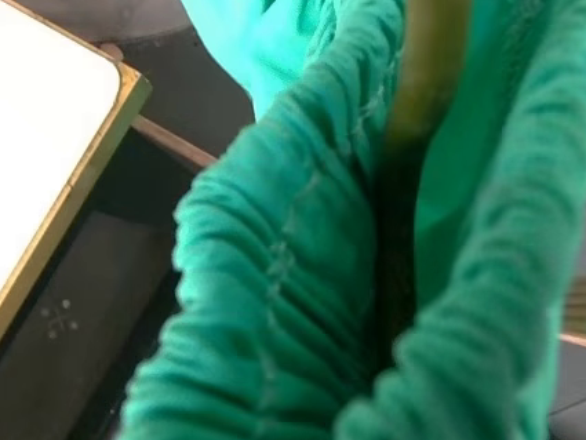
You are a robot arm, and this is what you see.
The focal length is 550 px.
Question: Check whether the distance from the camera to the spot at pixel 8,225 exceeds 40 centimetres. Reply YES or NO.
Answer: NO

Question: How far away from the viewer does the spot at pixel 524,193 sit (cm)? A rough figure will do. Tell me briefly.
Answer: From the viewpoint of this photo, the spot at pixel 524,193 is 6 centimetres away.

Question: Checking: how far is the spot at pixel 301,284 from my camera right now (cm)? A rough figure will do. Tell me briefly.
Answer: The spot at pixel 301,284 lies at roughly 7 centimetres from the camera.

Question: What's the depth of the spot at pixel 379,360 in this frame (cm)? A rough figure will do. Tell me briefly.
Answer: Seen from the camera, the spot at pixel 379,360 lies at a depth of 8 centimetres.

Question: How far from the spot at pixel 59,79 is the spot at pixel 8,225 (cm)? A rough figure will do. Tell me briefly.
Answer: The distance from the spot at pixel 8,225 to the spot at pixel 59,79 is 7 centimetres.

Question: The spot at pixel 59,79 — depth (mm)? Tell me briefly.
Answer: The spot at pixel 59,79 sits 257 millimetres from the camera.

